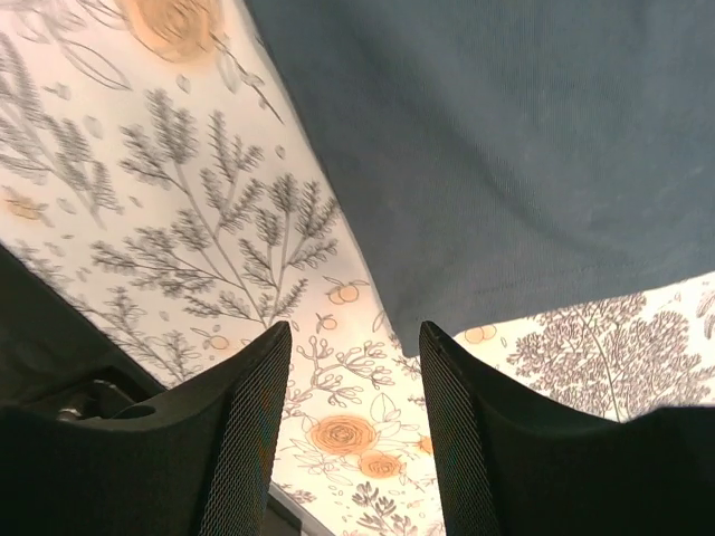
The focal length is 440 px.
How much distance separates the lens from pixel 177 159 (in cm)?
15.7

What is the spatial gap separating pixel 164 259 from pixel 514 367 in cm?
17.6

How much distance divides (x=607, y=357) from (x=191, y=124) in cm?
21.9

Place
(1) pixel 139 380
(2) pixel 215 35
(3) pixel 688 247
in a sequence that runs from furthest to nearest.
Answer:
1. (1) pixel 139 380
2. (3) pixel 688 247
3. (2) pixel 215 35

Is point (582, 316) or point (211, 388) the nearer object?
point (211, 388)

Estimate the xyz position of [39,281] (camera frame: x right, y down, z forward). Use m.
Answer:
(-0.138, 0.004, 0.188)

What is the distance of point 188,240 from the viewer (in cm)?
17.8

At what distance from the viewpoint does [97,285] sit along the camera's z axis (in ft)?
0.62

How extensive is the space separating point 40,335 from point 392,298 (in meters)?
0.17

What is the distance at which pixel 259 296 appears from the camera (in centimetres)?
19.5

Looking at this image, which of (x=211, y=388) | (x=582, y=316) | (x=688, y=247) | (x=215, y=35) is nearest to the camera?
(x=211, y=388)

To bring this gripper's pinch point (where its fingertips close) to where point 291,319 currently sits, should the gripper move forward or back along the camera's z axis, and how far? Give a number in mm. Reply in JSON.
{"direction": "forward", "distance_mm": 55}

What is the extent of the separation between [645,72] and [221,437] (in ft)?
0.54

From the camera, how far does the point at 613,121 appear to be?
5.96 inches

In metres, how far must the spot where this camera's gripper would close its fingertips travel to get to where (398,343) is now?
0.07

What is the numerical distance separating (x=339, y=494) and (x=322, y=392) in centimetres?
10.8

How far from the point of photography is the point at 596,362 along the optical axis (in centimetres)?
22.4

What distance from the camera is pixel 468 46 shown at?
137 mm

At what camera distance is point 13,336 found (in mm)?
207

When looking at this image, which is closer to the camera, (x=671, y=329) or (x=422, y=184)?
(x=422, y=184)

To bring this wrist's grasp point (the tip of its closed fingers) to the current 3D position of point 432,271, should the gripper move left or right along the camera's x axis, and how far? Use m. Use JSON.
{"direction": "right", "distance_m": 0.034}

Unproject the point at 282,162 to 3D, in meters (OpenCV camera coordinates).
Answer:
(-0.027, -0.040, 0.159)

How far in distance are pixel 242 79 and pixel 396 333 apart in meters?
0.13

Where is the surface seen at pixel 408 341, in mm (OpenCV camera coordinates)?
(24, 33, 213)

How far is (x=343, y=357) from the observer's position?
0.22 metres

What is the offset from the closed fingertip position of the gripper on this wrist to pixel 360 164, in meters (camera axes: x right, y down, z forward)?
(0.002, -0.059, 0.011)

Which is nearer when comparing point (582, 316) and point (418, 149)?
point (418, 149)
